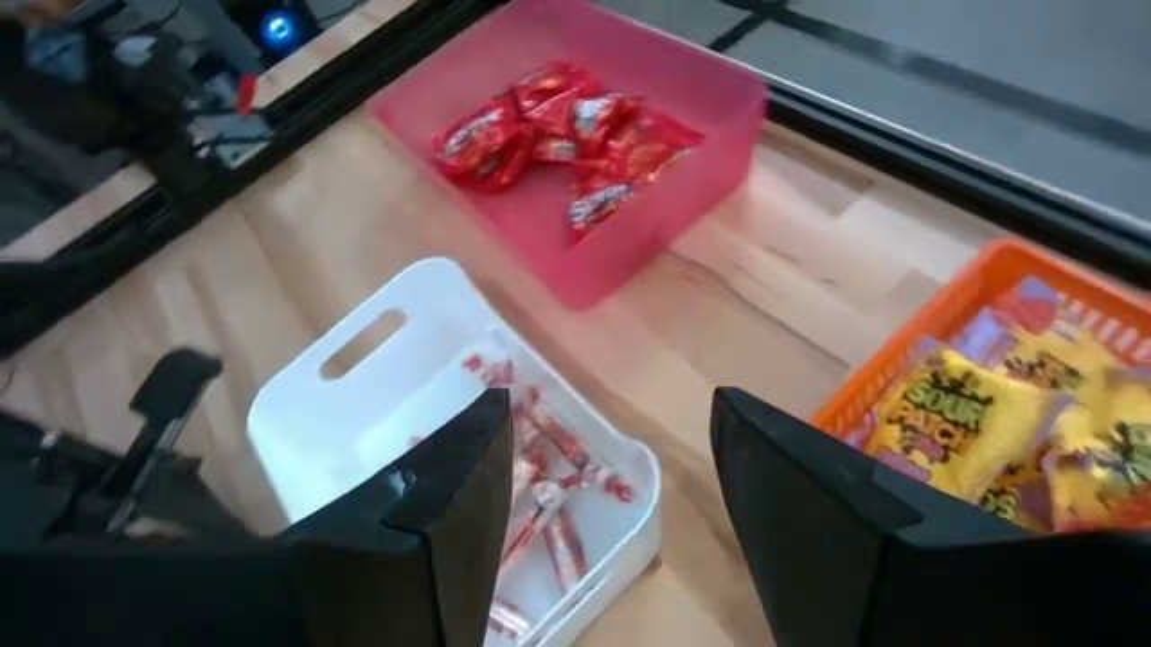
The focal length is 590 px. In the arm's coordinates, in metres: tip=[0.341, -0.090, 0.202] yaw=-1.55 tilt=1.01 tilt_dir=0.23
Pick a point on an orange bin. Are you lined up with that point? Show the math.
Orange bin: at (1112, 311)
Spot straight below the gripper: (732, 606)
Error right in the image ≈ 0.178 m
Error up in the image ≈ 0.099 m
Image right, in the arm's axes = (cos(yaw), sin(yaw)) = (cos(-1.55), sin(-1.55)) = (0.021, -1.000)
Image up, in the arm's axes = (-sin(yaw), cos(yaw)) = (1.000, 0.021)
Move = error right × image right + error up × image up = 0.178 × (0.021, -1.000) + 0.099 × (1.000, 0.021) = (0.103, -0.176) m
Goal = tip + move = (0.341, -0.090) + (0.103, -0.176) = (0.444, -0.266) m
Distance to move = √(0.103² + (-0.176)²) = 0.204 m
Lined up (within 0.02 m)? 0.204 ≥ 0.02, so no
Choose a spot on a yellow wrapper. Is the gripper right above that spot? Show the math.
Yellow wrapper: at (964, 416)
Spot straight below the gripper: (732, 606)
Error right in the image ≈ 0.103 m
Error up in the image ≈ 0.054 m
Image right, in the arm's axes = (cos(yaw), sin(yaw)) = (cos(-1.55), sin(-1.55)) = (0.021, -1.000)
Image up, in the arm's axes = (-sin(yaw), cos(yaw)) = (1.000, 0.021)
Move = error right × image right + error up × image up = 0.103 × (0.021, -1.000) + 0.054 × (1.000, 0.021) = (0.056, -0.102) m
Goal = tip + move = (0.341, -0.090) + (0.056, -0.102) = (0.397, -0.192) m
Distance to move = √(0.056² + (-0.102)²) = 0.116 m
Lined up (within 0.02 m)? 0.116 ≥ 0.02, so no
